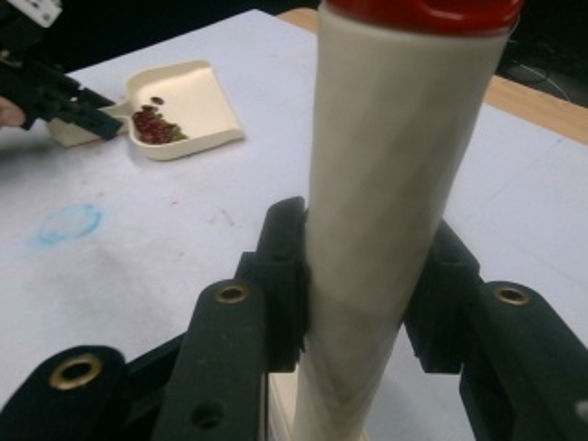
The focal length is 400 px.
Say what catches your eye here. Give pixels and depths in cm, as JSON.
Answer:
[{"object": "dustpan", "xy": [195, 101], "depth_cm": 46.1}]

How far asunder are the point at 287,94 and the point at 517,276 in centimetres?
31.0

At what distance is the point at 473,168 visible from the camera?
1.113ft

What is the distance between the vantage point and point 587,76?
4.946 ft

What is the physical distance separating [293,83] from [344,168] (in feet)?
1.439

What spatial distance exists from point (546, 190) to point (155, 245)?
31.4 cm

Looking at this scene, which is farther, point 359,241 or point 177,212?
point 177,212

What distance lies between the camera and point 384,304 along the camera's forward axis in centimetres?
7.8

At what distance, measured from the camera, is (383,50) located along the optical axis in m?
0.050

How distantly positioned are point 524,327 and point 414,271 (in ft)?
0.071

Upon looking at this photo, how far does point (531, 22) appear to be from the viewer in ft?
5.423

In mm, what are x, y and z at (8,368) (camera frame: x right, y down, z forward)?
(-176, 91, 255)

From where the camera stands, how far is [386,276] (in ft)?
0.241

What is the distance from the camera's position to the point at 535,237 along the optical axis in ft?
0.919

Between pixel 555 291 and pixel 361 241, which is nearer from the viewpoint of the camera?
pixel 361 241

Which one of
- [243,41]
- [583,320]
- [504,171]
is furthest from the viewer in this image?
[243,41]

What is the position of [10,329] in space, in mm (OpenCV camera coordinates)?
(-188, 73, 274)

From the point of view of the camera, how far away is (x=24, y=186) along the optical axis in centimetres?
37.9
